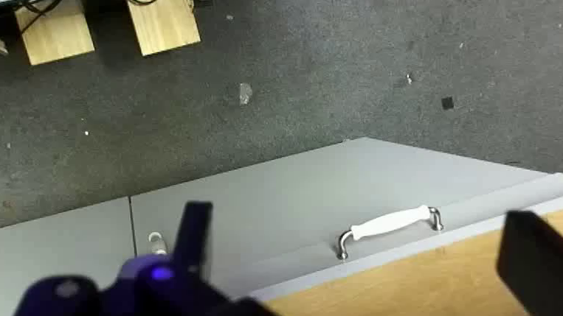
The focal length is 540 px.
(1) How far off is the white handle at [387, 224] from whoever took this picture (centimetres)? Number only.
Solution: 64.6
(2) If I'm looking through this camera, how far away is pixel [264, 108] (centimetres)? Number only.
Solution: 149.1
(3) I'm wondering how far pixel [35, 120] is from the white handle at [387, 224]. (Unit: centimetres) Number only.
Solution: 104.3
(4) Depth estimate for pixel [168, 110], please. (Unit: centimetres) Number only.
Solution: 142.8
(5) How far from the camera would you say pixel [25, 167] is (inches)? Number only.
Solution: 53.2
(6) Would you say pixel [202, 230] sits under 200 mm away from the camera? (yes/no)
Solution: Yes.
